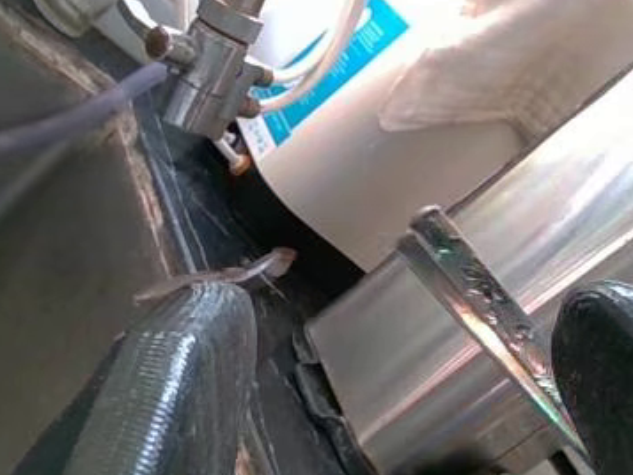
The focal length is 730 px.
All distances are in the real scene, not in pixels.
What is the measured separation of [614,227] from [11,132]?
32.3 centimetres

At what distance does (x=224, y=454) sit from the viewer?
8.5 centimetres

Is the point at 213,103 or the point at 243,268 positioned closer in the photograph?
the point at 213,103

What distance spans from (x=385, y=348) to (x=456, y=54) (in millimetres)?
158

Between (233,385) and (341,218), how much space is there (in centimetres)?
33.1

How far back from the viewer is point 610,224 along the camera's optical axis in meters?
0.294

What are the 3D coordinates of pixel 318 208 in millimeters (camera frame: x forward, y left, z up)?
(414, -1, 17)

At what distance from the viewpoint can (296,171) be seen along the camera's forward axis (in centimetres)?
41.0

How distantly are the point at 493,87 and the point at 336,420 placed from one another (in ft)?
0.637

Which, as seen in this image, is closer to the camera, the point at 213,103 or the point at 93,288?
the point at 213,103

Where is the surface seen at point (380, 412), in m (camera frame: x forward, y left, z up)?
(0.316, -0.029, -0.079)

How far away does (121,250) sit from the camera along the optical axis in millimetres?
349

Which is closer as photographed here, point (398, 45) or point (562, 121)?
point (562, 121)

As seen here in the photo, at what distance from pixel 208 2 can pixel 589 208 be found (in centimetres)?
17.9

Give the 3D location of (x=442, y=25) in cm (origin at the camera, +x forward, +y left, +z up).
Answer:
(37.4, -6.7, 11.2)

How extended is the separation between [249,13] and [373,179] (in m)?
0.156

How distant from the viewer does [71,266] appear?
367 mm

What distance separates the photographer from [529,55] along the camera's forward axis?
14.69 inches

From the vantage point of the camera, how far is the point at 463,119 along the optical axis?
38.4 cm

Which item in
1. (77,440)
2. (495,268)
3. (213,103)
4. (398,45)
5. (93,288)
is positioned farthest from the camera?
(398,45)

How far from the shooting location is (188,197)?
15.04 inches

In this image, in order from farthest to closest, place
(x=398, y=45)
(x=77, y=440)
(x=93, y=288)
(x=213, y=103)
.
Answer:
(x=398, y=45) > (x=93, y=288) > (x=213, y=103) > (x=77, y=440)

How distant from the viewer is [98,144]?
39.9 centimetres
